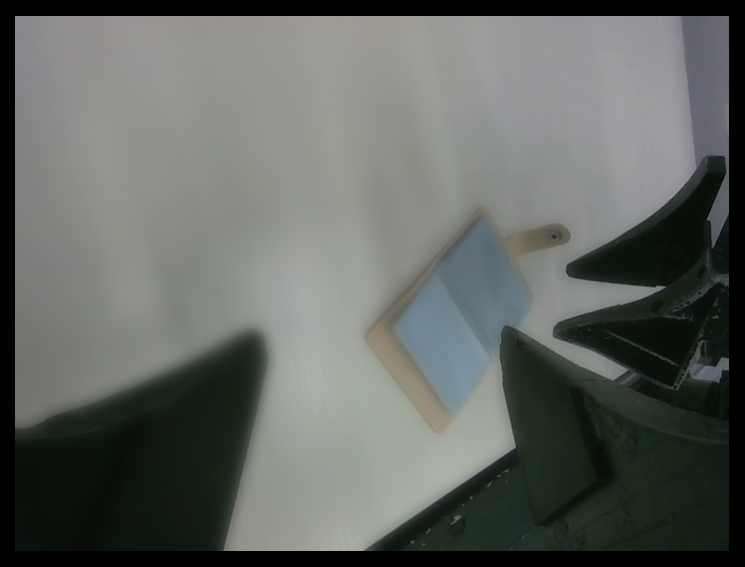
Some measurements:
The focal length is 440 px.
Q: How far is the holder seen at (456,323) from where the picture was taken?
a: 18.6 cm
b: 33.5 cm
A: b: 33.5 cm
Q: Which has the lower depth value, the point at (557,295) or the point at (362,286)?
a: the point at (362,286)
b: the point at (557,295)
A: a: the point at (362,286)
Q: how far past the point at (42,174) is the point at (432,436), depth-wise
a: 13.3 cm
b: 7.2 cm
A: a: 13.3 cm
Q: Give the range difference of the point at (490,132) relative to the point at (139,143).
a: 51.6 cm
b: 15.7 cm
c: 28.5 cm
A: b: 15.7 cm
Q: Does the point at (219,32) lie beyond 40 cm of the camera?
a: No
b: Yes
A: a: No
